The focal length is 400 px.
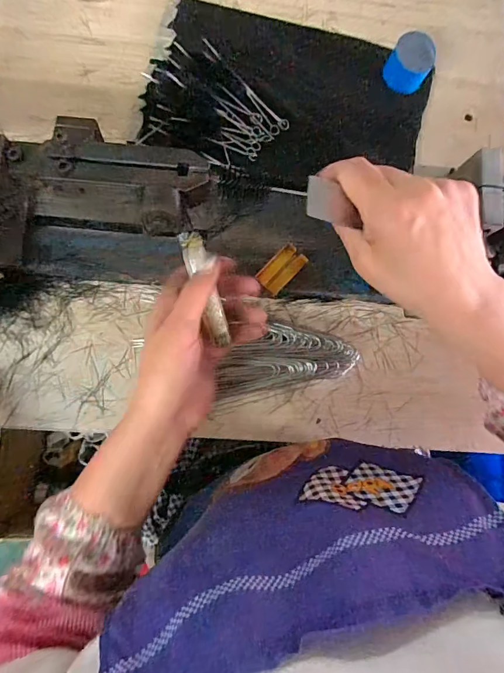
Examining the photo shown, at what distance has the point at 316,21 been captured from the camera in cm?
49.0

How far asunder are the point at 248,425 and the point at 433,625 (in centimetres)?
26.6

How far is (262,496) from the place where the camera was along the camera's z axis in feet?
0.94

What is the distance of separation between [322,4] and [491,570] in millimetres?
602

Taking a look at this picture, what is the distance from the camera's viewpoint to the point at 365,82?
0.48m

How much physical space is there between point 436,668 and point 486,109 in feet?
1.87

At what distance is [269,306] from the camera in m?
0.45

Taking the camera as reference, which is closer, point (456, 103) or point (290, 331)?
point (290, 331)

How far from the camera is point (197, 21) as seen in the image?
46.9 centimetres

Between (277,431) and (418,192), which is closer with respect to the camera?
(418,192)

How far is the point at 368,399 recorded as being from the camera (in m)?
0.45

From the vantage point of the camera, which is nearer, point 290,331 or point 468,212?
point 468,212

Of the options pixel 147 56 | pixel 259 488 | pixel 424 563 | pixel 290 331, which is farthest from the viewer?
pixel 147 56

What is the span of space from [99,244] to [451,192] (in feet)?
1.05

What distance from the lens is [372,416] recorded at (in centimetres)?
44.3

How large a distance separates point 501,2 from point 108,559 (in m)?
0.75

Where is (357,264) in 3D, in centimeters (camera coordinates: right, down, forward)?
(7.3, -4.9, 27.6)

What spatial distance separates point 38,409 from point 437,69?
0.61 metres

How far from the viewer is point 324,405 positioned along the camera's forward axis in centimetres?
44.2

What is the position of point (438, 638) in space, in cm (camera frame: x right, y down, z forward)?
(8.1, 13.1, 17.4)

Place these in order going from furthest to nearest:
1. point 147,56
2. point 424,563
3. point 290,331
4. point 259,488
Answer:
point 147,56
point 290,331
point 259,488
point 424,563

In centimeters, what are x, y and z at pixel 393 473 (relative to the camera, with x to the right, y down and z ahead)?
(10.1, 9.8, 28.8)

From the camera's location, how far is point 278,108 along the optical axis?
1.514ft
